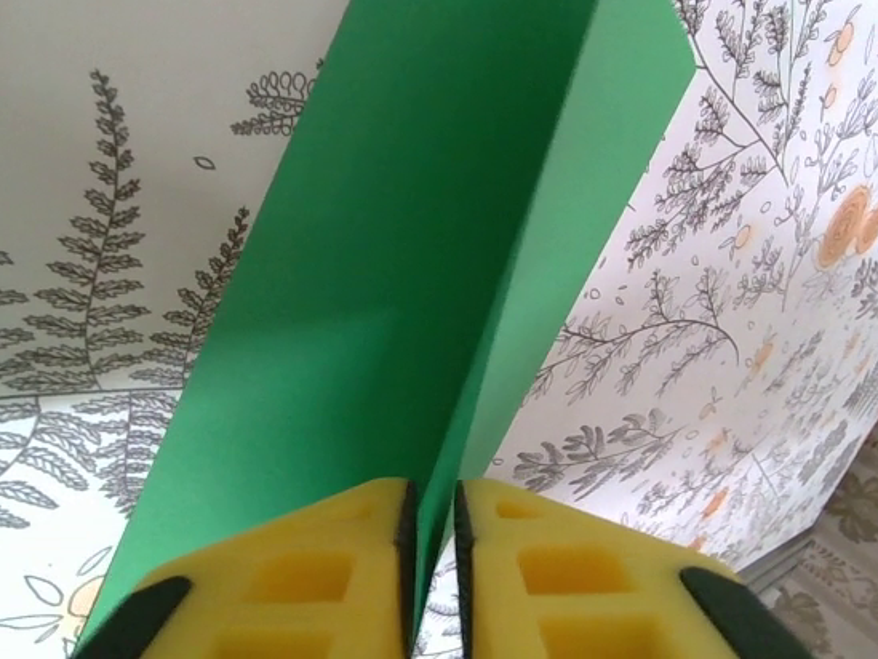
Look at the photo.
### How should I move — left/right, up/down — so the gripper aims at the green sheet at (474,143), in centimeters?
Right by 0.7 cm; up by 4.4 cm.

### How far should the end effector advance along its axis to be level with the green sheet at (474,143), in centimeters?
4.4 cm.

